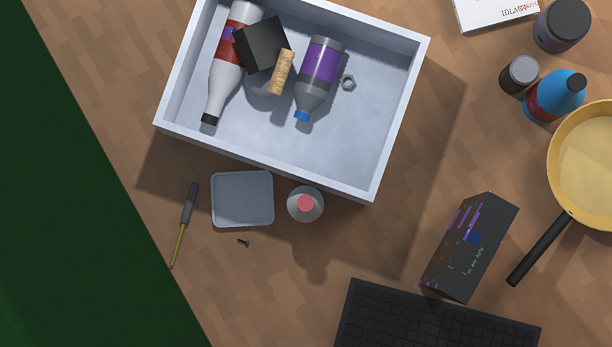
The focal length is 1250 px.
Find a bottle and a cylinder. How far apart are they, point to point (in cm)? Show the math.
Bottle: pixel (554, 96), depth ≈ 208.8 cm
Cylinder: pixel (281, 71), depth ≈ 219.4 cm
Difference across the image ≈ 46.2 cm
Depth difference = 219.4 − 208.8 = 10.6 cm
Straight-line distance = √(difference across the image² + depth difference²) = √(46.2² + 10.6²) = 47.4 cm
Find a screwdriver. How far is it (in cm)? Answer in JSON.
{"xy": [185, 216], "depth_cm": 227.6}
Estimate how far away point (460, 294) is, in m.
1.97
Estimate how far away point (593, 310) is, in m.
2.28
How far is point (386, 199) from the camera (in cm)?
229.5
